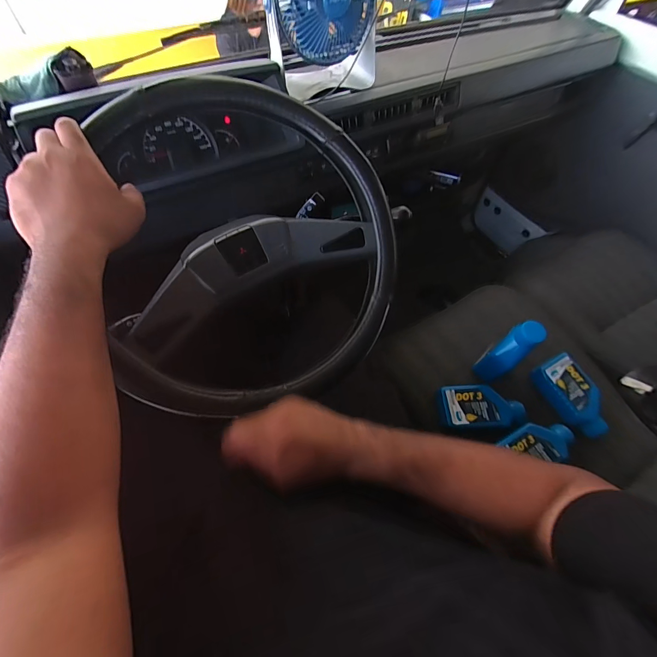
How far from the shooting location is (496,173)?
1.499 m

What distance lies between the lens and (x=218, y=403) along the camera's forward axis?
36.5cm

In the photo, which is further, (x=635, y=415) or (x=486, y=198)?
(x=486, y=198)

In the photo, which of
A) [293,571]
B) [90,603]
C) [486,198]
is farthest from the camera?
[486,198]

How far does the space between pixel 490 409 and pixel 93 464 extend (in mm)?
563

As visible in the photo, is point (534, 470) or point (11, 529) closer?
point (11, 529)

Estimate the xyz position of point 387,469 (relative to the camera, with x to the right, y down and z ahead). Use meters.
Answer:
(0.060, 0.143, 0.338)

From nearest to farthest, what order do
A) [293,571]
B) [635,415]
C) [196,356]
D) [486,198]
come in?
[293,571]
[196,356]
[635,415]
[486,198]

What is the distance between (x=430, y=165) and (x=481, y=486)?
100.2 centimetres

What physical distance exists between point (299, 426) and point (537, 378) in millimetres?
515

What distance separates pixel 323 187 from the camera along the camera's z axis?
699 millimetres

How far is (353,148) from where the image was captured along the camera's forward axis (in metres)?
0.438

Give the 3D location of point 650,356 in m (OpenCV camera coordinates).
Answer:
(0.823, 0.070, 0.848)

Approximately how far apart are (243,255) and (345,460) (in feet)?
0.881

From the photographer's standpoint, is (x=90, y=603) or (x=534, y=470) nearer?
(x=90, y=603)

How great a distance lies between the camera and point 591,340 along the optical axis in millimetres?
756

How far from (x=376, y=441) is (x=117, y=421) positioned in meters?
0.242

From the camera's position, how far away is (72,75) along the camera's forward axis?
49.6cm

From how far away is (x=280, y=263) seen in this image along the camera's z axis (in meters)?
0.428

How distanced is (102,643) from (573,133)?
1632mm

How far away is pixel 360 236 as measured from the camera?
1.479 ft

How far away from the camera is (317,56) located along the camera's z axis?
0.635 m

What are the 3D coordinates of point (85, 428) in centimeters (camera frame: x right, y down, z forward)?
(-18.4, 7.5, 25.1)
